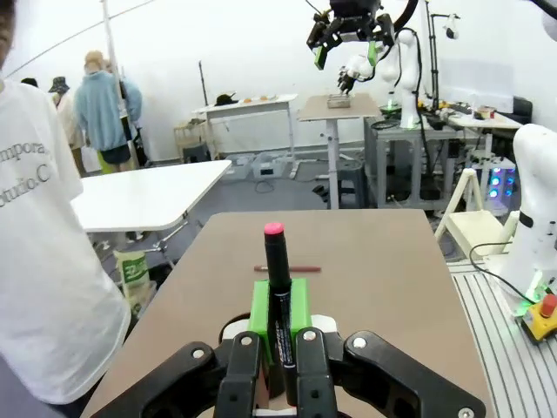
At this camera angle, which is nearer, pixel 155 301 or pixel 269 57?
pixel 155 301

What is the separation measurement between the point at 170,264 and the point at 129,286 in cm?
48.6

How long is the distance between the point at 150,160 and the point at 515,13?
5759 mm

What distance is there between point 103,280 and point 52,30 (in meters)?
5.93

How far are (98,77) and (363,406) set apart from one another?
2.74 meters

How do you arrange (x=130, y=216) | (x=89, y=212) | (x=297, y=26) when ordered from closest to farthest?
(x=130, y=216)
(x=89, y=212)
(x=297, y=26)

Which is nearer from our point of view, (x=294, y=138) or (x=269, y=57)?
(x=269, y=57)

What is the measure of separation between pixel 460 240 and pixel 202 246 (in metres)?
0.91

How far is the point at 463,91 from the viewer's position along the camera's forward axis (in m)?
2.03

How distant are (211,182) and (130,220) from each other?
35.2cm

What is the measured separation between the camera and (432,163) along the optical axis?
2.34m

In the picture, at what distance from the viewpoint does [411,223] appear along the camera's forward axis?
2.448ft

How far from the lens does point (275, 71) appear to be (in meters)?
3.88

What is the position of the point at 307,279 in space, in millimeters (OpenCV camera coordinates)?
(53, 126, 620)

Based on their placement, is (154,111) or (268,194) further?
(154,111)

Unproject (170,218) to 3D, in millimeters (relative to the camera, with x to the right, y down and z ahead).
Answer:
(-342, 8, 935)

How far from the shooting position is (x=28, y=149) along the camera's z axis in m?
0.42

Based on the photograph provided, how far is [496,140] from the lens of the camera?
2.71 m

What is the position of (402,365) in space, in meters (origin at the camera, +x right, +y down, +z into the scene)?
(0.038, 0.047, 0.087)

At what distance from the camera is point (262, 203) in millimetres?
3162

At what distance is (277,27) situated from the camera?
359.2cm

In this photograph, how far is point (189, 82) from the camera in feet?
13.42

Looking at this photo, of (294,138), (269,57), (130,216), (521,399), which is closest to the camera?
(521,399)
